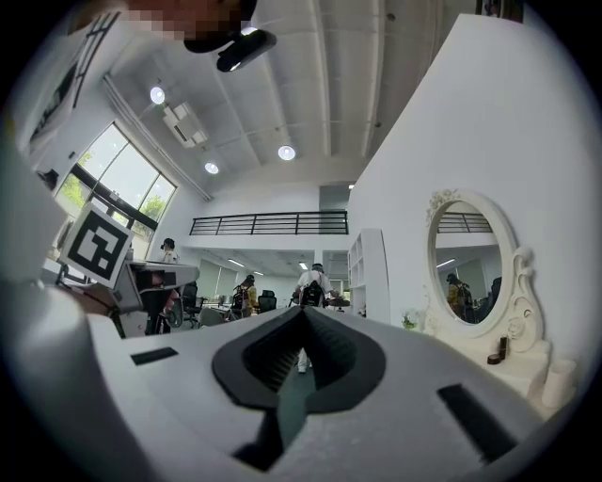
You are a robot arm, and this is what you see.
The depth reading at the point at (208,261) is 5.9 m.
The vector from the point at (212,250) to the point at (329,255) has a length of 4.5 m.
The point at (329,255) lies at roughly 4.4 m from the camera.
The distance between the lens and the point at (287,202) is 5.0 m.
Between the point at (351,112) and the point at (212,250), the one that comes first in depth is the point at (351,112).
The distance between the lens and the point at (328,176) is 4.9 m.
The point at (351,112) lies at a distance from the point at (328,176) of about 2.3 m.
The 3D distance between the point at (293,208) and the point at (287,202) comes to 0.4 m.
